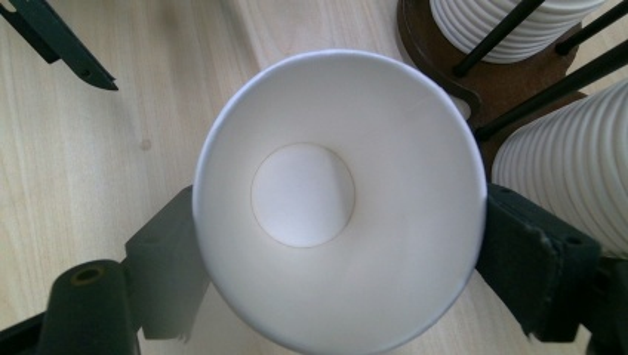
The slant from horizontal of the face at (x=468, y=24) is 86 degrees.
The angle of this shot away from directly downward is 11 degrees.
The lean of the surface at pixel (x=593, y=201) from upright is 1 degree.
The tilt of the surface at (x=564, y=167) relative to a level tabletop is 89 degrees.
